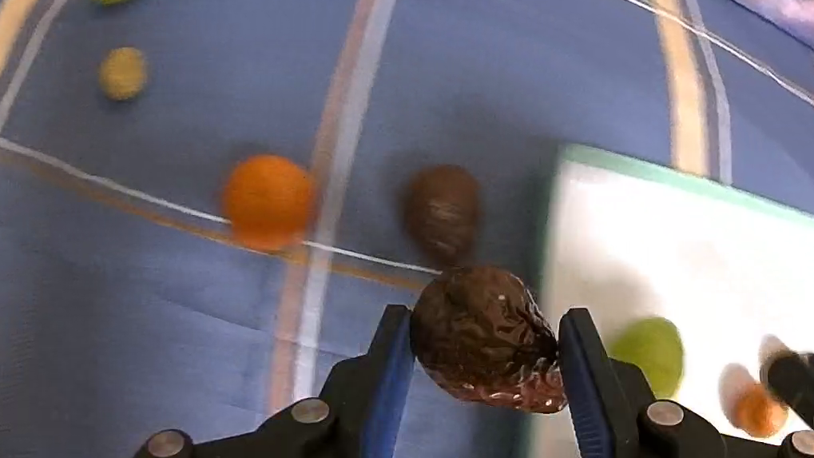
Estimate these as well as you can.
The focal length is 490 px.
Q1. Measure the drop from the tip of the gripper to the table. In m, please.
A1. 0.080 m

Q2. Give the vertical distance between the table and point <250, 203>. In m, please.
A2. 0.025 m

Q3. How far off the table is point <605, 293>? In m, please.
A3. 0.000 m

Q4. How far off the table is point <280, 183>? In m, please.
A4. 0.027 m

